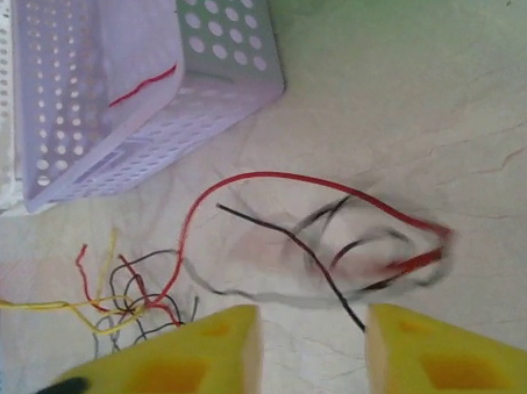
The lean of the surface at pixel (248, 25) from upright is 6 degrees.
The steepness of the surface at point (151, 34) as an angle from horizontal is 0 degrees.
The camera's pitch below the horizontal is 42 degrees.
